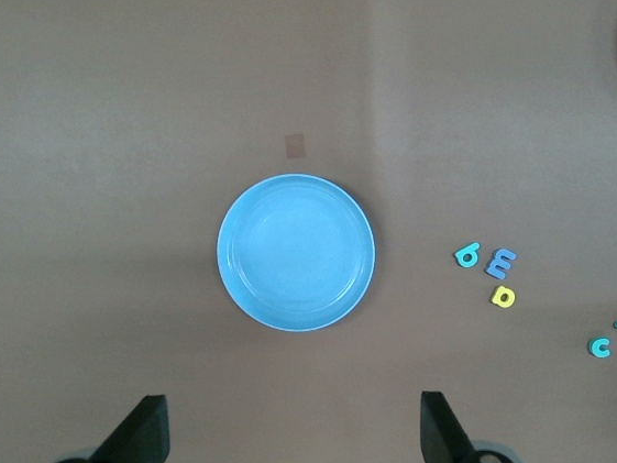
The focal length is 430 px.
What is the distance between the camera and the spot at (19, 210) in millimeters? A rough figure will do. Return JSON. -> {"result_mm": 587}
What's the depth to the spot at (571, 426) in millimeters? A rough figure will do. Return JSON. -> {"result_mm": 538}
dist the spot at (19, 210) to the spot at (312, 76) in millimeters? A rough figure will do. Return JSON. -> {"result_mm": 433}
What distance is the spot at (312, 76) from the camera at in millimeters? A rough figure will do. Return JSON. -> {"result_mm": 532}
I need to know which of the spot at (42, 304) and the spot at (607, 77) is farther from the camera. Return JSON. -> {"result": "spot at (42, 304)"}
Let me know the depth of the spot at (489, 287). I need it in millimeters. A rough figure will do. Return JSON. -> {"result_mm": 534}
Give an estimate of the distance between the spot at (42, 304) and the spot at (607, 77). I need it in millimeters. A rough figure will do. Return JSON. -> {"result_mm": 787}
